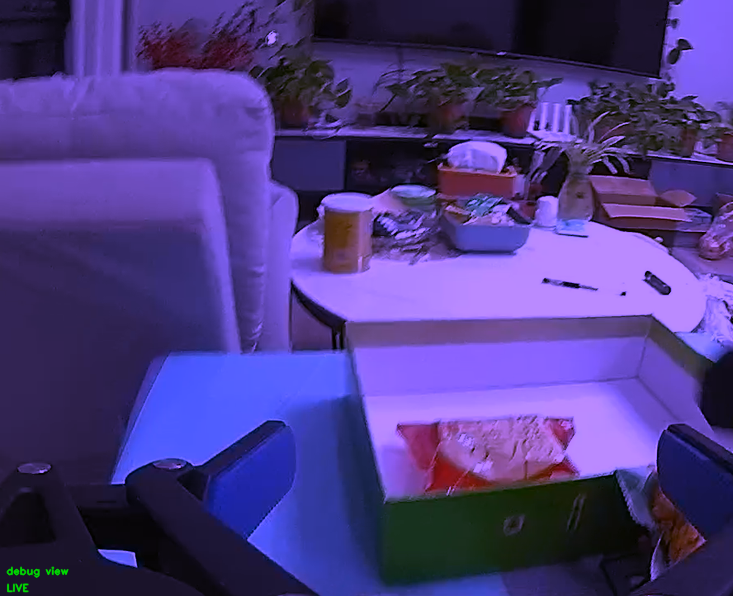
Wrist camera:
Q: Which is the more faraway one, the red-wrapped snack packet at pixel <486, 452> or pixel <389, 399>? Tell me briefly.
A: pixel <389, 399>
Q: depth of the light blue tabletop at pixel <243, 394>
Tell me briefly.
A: About 19.6 inches from the camera.
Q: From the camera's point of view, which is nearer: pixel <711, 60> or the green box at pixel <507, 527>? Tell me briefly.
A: the green box at pixel <507, 527>
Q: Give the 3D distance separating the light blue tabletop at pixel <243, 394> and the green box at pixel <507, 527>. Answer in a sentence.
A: That's roughly 10.3 inches.
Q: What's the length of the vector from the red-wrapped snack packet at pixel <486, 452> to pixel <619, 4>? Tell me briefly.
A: About 104.8 inches apart.
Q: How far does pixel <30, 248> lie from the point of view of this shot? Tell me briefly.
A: Approximately 18.2 inches.
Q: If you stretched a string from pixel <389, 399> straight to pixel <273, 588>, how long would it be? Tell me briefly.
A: About 16.9 inches, straight-line.
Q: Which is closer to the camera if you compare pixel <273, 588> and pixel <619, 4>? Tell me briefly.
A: Pixel <273, 588>, it seems.
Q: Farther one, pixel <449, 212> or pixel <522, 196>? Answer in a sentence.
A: Pixel <522, 196> is the more distant one.
